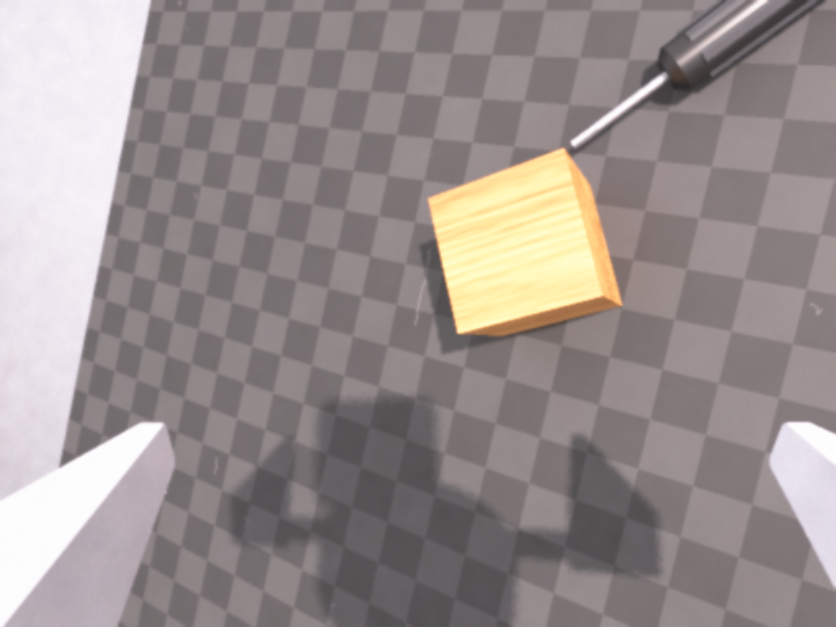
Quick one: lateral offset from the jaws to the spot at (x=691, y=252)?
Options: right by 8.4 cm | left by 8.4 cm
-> right by 8.4 cm
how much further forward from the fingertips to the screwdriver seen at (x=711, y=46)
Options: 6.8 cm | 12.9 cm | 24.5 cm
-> 12.9 cm
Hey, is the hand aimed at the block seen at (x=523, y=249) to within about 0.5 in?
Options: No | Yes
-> No
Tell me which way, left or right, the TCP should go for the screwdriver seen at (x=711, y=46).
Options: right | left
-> right
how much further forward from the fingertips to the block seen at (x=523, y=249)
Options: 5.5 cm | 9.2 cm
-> 9.2 cm
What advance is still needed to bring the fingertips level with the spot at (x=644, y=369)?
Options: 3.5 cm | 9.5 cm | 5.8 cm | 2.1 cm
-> 9.5 cm
